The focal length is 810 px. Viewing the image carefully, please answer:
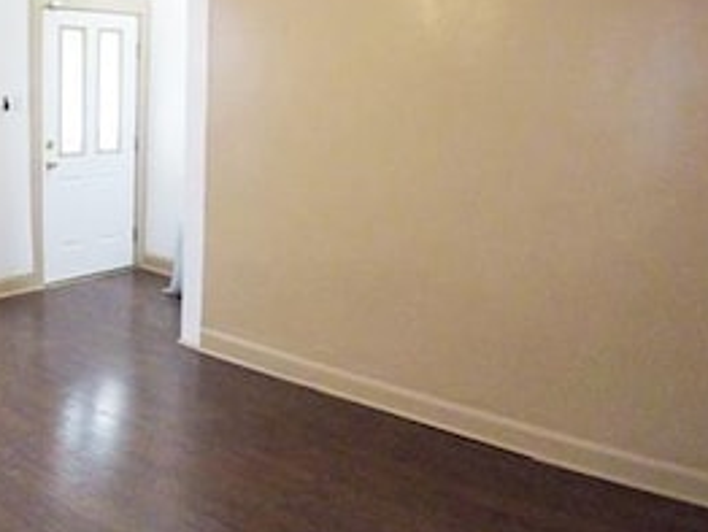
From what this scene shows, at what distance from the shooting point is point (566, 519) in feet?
10.7

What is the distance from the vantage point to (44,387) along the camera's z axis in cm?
385

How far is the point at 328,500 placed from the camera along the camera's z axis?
10.3ft

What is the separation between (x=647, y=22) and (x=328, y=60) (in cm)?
133

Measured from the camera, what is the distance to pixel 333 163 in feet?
13.1

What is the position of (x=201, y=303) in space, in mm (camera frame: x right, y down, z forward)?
(-888, 215, 4570)

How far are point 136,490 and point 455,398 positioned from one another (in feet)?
5.04

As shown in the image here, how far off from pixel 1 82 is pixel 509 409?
370 centimetres

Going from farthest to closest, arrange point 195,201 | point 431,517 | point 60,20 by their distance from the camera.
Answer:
point 60,20 → point 195,201 → point 431,517

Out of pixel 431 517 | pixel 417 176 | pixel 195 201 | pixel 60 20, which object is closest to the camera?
pixel 431 517

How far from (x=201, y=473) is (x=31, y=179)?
3.01 meters

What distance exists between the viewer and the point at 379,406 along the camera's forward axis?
4051mm

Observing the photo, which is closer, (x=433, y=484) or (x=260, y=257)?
(x=433, y=484)

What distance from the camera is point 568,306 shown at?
3584mm

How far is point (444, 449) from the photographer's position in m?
3.72

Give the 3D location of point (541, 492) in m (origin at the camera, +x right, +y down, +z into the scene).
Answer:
(0.68, 0.87, 3.44)

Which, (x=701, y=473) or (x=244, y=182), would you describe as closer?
(x=701, y=473)

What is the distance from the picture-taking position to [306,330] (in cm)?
423

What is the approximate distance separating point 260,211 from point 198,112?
2.22 feet

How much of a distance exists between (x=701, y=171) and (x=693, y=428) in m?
0.97

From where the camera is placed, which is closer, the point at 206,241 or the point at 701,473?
the point at 701,473

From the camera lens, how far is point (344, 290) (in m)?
4.09

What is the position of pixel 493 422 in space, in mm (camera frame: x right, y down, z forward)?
(555, 674, 3802)
